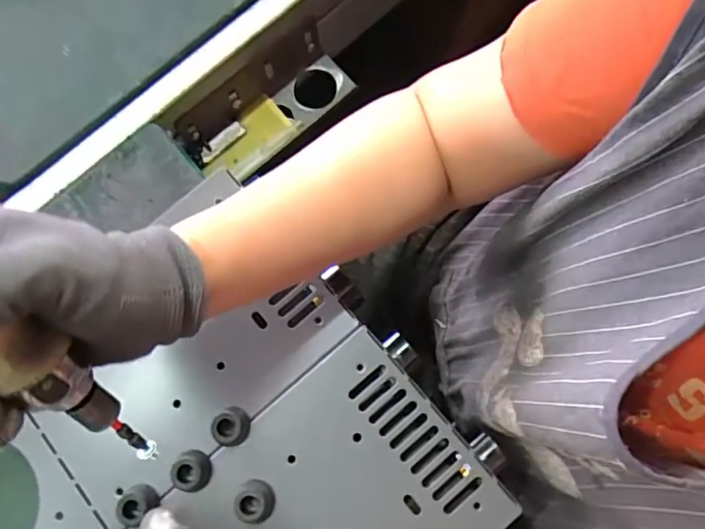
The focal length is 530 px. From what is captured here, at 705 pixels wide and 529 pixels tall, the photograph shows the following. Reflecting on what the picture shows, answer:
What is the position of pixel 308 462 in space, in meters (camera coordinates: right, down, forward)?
(-0.028, 0.125, 0.338)

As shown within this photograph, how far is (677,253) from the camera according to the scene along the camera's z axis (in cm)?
21.4

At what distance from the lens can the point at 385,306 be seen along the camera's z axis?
536mm

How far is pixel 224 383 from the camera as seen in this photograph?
35.0cm

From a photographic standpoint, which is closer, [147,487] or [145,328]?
[145,328]

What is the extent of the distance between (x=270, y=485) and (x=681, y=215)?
271mm

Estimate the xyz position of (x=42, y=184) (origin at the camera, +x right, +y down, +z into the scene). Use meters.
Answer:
(-0.232, -0.060, 0.399)

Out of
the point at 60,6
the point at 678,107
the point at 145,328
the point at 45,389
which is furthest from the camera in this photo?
the point at 60,6

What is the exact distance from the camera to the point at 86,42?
41.4cm

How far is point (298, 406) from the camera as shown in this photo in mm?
343

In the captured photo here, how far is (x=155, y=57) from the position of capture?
0.409m

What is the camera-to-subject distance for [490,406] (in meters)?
0.332

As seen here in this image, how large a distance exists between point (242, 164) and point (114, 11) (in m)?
0.150

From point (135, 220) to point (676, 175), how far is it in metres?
0.340

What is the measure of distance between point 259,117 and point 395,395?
10.81 inches

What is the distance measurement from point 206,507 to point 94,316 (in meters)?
0.181

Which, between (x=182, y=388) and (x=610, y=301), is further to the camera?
(x=182, y=388)

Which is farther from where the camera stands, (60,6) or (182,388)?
(60,6)

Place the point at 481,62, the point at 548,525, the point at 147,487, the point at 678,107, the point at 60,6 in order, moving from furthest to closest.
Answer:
the point at 60,6 > the point at 548,525 > the point at 147,487 > the point at 481,62 > the point at 678,107

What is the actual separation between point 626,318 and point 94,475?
1.073ft

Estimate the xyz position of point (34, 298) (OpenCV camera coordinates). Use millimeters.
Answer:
(-107, 11, 180)

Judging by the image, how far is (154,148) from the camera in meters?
0.396

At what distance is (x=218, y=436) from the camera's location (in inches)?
13.11
